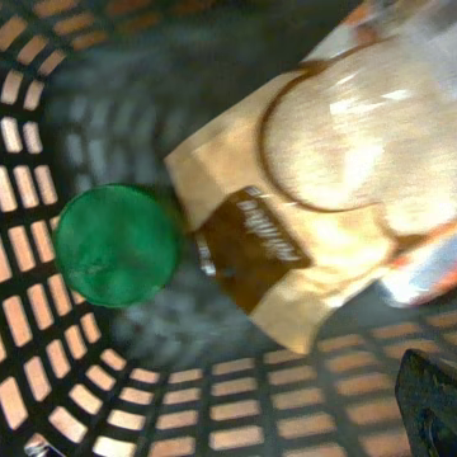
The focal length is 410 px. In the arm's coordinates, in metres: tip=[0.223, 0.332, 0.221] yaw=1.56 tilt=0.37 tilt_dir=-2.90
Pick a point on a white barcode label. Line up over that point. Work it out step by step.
White barcode label: at (453, 31)
Going straight down, the gripper lands at: (221, 256)
Gap right in the picture: about 0.117 m
Gap up in the picture: about 0.124 m
Picture right, in the arm's axes = (cos(yaw), sin(yaw)) = (cos(1.56), sin(1.56)) = (0.011, 1.000)
Picture up, in the arm's axes = (-sin(yaw), cos(yaw)) = (-1.000, 0.011)
Move = gap right * picture right + gap up * picture up = 0.117 * (0.011, 1.000) + 0.124 * (-1.000, 0.011) = (-0.123, 0.118) m
Target = tip + move = (0.223, 0.332) + (-0.123, 0.118) = (0.100, 0.450) m
Length of the move = sqrt((-0.123)^2 + 0.118^2) = 0.170 m
Lined up before moving (within 0.02 m)? 0.170 >= 0.02, so no
